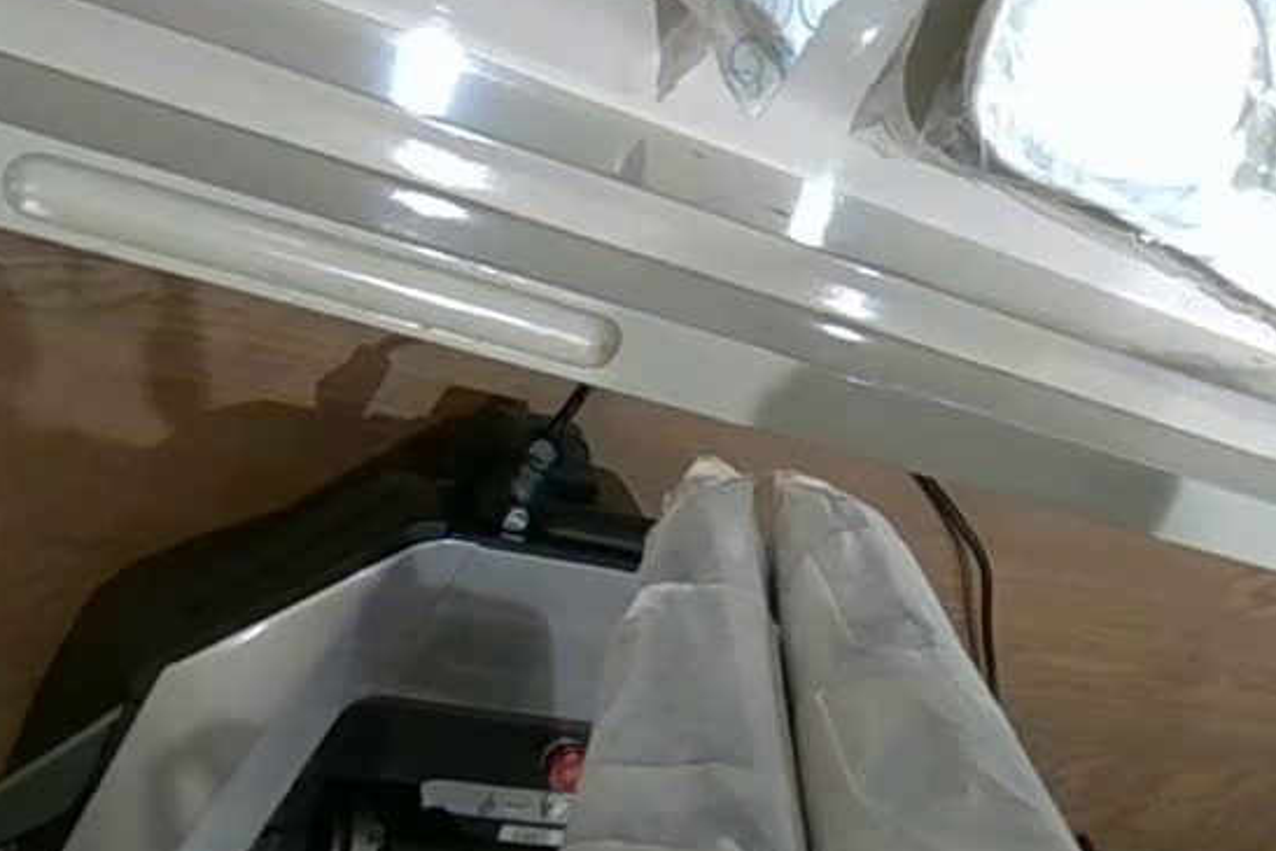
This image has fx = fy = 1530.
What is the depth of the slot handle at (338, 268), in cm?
29.0
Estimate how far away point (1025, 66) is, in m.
0.52
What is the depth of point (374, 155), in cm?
30.1
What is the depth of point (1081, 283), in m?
0.61
